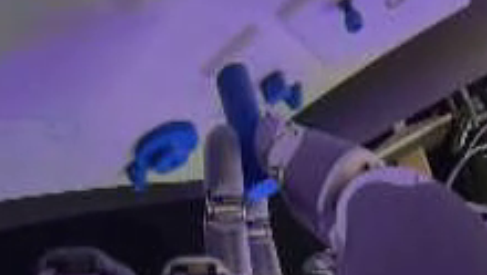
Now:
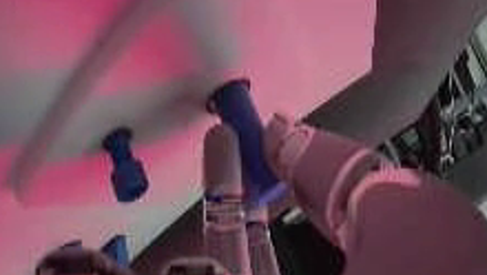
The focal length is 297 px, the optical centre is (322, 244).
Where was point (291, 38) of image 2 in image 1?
out of view
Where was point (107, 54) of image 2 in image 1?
out of view
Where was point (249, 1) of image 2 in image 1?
out of view
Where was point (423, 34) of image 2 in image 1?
out of view
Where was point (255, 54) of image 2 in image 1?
out of view
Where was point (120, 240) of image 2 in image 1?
[299, 88]
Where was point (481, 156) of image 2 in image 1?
out of view
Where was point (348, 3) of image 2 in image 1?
out of view
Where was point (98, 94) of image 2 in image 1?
out of view
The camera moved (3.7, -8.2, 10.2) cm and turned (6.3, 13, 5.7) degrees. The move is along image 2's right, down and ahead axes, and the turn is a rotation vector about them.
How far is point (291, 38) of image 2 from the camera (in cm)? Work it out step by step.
Match in image 1: out of view, so can't triangulate
Depth by eye: about 12.1 cm
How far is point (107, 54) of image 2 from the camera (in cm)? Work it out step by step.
Match in image 1: out of view, so can't triangulate
Depth by eye: about 6.5 cm
